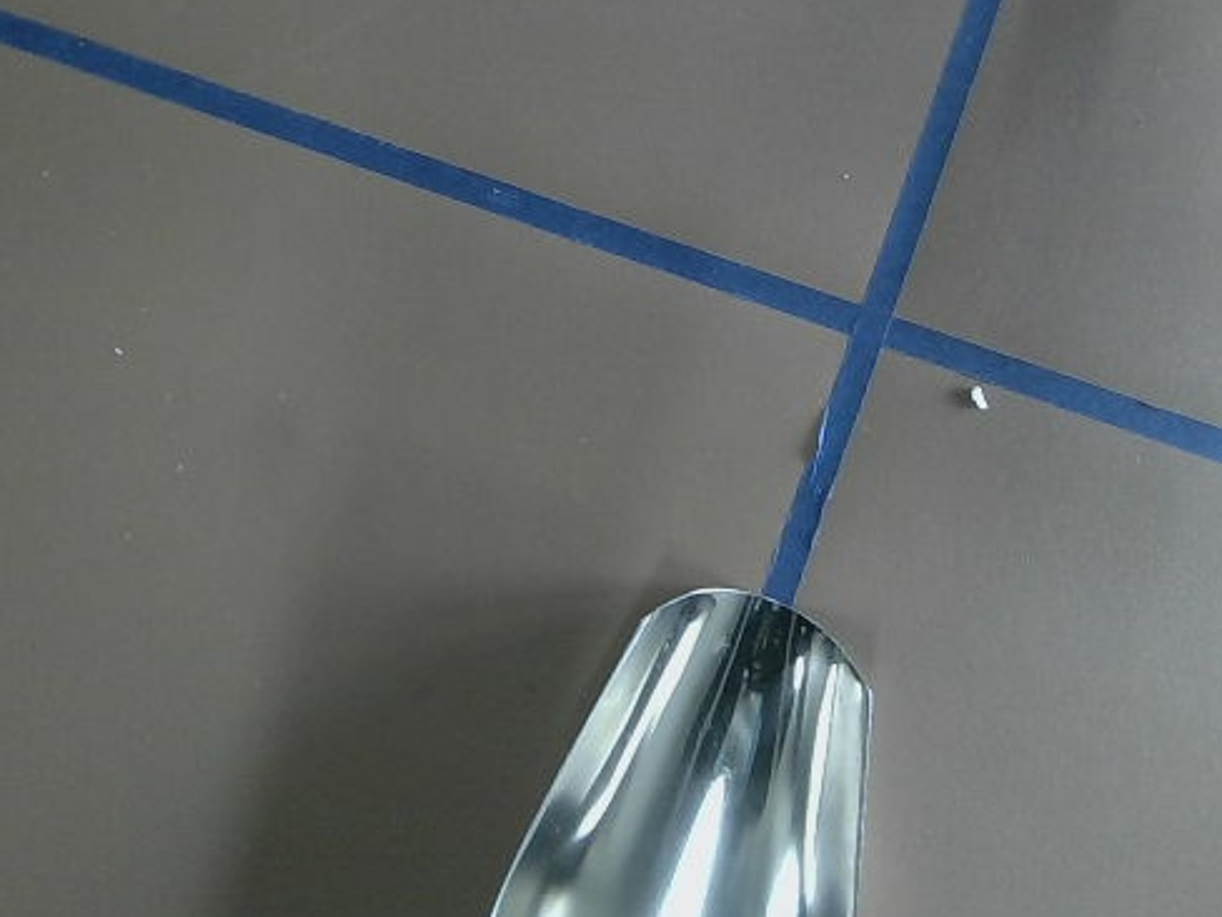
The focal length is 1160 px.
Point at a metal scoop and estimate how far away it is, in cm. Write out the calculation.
Position in the image: (692, 850)
Endpoints: (555, 785), (862, 808)
Apparent size = sqrt((862 - 555)^2 + (808 - 785)^2) = 308 px
Actual size: about 8.9 cm
Distance from the camera = focal length * actual size / apparent size = 1160 * 8.9 / 308 = 33.5 cm
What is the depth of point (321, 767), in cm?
34.7
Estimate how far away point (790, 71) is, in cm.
36.0
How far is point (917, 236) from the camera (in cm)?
35.8
